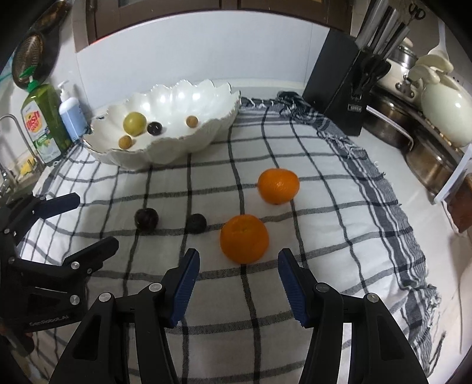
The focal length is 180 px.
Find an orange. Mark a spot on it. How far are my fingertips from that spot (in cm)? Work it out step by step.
Where the fingertips would meet: at (240, 253), depth ≈ 12.9 cm
Orange: at (244, 235), depth ≈ 15.1 cm
Ahead = object depth − fingertip depth = 15.1 − 12.9 = 2.2 cm
Right of the fingertips ≈ 0.4 cm
Down from the fingertips ≈ -1.0 cm
Straight-line distance = √(ahead² + right² + down²) = √(2.2² + 0.4² + (-1.0)²) = 2.4 cm
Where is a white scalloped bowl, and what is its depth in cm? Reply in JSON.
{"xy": [215, 107], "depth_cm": 31.4}
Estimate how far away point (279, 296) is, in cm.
14.6
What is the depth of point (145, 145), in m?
0.278
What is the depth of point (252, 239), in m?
0.149
